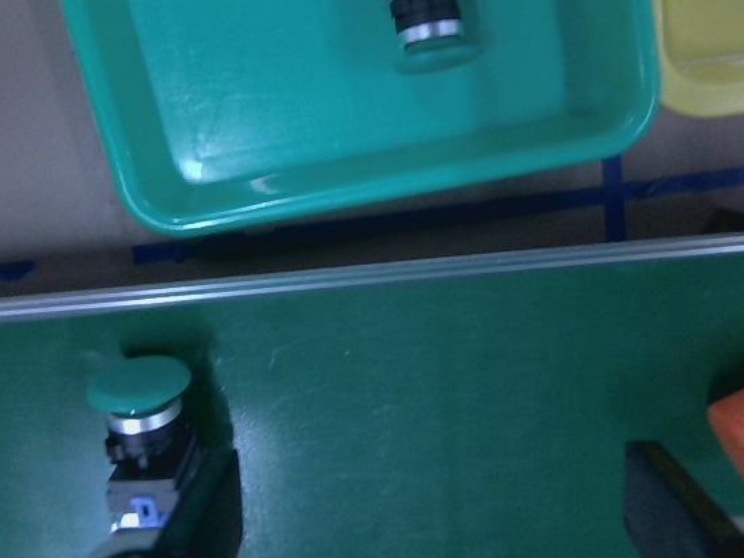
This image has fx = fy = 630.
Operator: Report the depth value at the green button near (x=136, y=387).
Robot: Around 25.6 cm.
